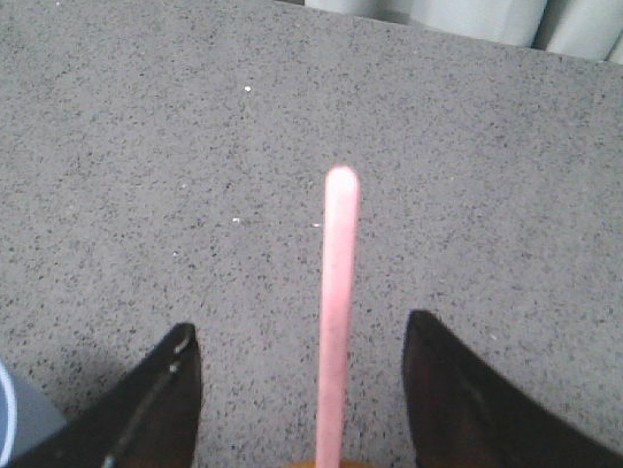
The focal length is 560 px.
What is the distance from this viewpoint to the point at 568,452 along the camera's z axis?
69mm

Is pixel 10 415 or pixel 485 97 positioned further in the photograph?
pixel 485 97

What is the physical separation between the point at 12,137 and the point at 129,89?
8.9cm

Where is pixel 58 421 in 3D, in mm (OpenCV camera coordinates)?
(-107, 79, 242)

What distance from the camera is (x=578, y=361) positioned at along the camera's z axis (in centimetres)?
31.3

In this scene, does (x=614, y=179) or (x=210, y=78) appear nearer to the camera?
(x=614, y=179)

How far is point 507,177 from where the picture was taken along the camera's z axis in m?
0.373

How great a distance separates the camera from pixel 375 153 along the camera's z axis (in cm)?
38.6

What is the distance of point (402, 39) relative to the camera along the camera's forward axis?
1.444ft

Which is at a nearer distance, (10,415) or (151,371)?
(151,371)

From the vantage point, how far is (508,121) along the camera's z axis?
396mm

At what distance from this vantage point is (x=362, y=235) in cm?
35.5

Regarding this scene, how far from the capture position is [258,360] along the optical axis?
0.316 metres

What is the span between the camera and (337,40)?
44.2cm

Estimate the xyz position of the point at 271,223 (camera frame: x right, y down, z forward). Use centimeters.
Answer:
(-2.5, -0.7, 36.0)

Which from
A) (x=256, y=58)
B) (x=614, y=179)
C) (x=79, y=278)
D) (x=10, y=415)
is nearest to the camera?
(x=10, y=415)

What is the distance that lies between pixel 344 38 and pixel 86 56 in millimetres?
205

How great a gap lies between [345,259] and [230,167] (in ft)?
0.873

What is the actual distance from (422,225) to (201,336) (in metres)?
0.150

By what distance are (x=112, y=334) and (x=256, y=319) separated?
8.3 centimetres

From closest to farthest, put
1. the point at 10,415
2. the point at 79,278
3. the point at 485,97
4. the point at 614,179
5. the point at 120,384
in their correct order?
the point at 120,384, the point at 10,415, the point at 79,278, the point at 614,179, the point at 485,97

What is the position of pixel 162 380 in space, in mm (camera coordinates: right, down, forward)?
(-23, 23, 89)

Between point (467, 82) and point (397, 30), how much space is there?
74 mm
